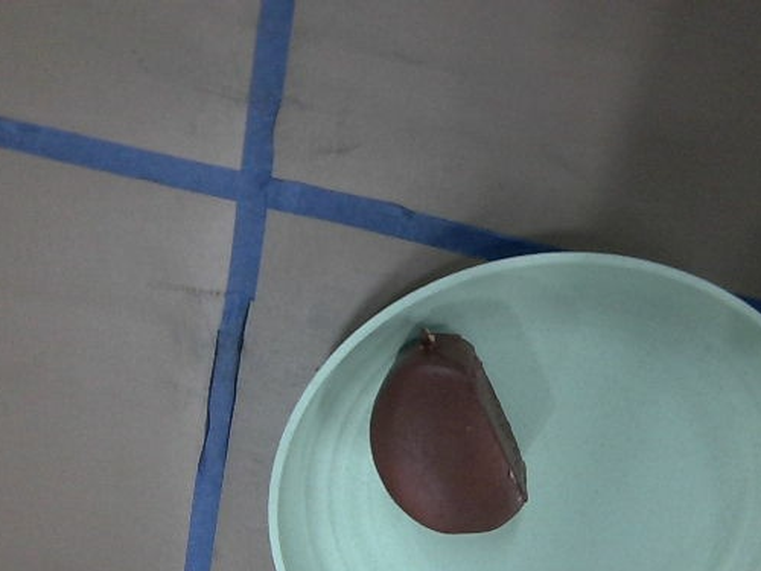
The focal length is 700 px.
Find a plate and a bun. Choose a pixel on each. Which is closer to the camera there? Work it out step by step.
Plate: at (681, 456), depth ~ 25.6 cm
Bun: at (445, 452), depth ~ 21.7 cm
Depths: 21.7 < 25.6
Answer: bun
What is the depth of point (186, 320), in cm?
24.7
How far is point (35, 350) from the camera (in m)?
0.253
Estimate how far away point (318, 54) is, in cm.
21.7
